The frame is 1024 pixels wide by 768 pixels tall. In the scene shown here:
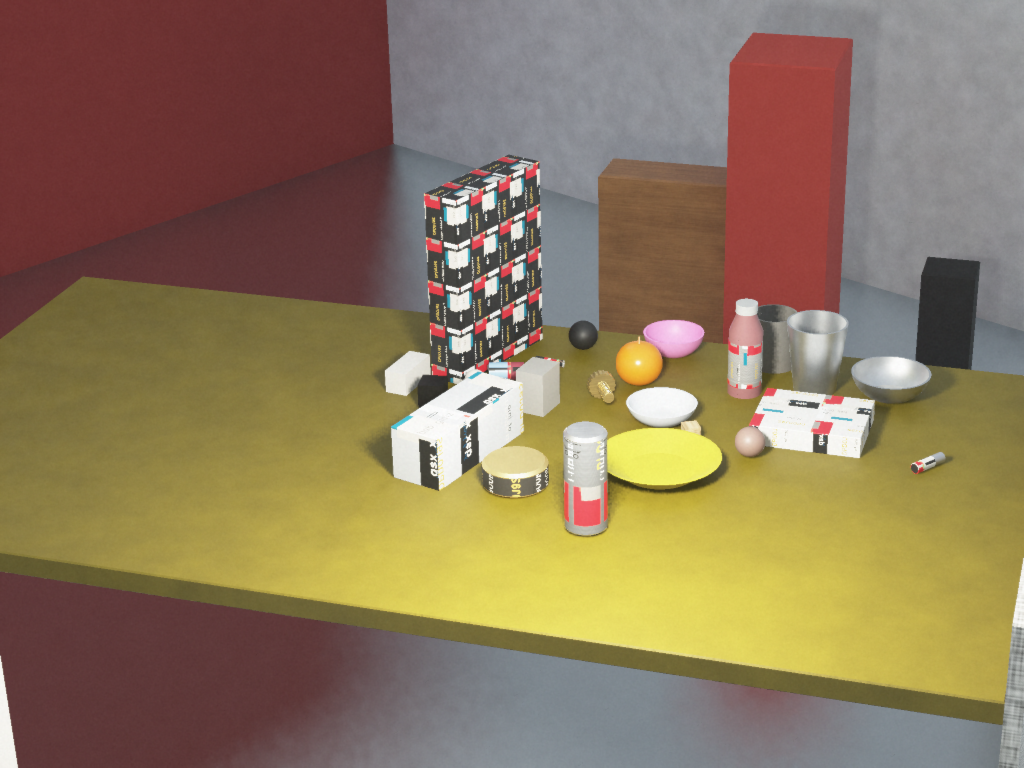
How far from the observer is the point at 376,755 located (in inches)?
142.17

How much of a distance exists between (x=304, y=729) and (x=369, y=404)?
110.5 centimetres

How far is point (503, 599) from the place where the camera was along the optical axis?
2310mm

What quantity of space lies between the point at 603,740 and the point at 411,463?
1.24 metres

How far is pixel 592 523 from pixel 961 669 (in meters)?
0.49

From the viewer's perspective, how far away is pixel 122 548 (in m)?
2.44

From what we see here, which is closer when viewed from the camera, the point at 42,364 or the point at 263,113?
the point at 42,364

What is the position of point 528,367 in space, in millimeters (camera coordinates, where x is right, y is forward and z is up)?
(23, 2736, 23)

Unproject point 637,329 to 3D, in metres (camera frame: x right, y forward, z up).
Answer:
(0.303, 4.838, 0.132)

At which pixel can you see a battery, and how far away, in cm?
(504,369), 283.0 cm

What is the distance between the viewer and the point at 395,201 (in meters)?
6.23

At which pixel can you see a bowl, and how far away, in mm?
(674,337), 2941 mm

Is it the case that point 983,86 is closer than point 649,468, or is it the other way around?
point 649,468

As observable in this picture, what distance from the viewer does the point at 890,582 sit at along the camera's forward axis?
7.627ft

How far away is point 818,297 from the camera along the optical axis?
4597 millimetres

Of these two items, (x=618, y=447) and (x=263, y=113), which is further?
(x=263, y=113)

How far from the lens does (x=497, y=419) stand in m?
2.63

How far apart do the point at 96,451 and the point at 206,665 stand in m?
1.30

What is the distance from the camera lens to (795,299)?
4616 millimetres
